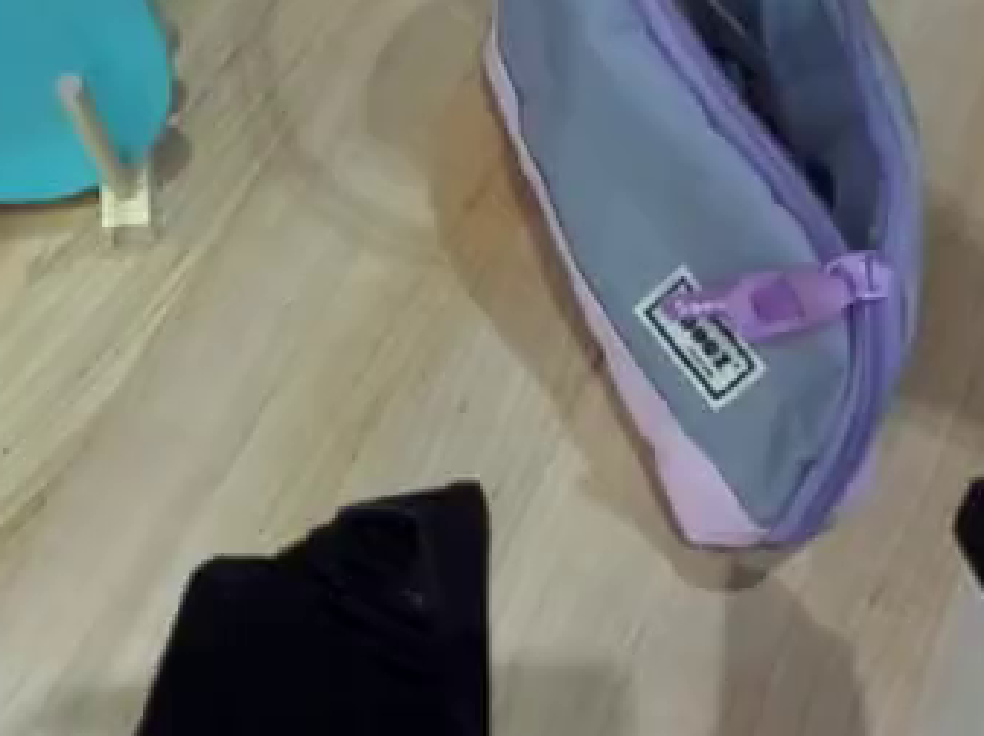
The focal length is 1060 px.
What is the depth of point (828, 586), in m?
0.344
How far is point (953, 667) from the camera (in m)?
0.338
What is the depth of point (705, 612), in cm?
33.7
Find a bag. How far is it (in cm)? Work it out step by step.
Pixel: (688, 62)
Opposite edges: (566, 263), (909, 118)
Size in the image = sqrt((909 - 566)^2 + (263 - 118)^2) = 372 px
Actual size: about 10.5 cm
Distance = focal length * actual size / size in the image = 1060 * 10.5 / 372 = 29.9 cm
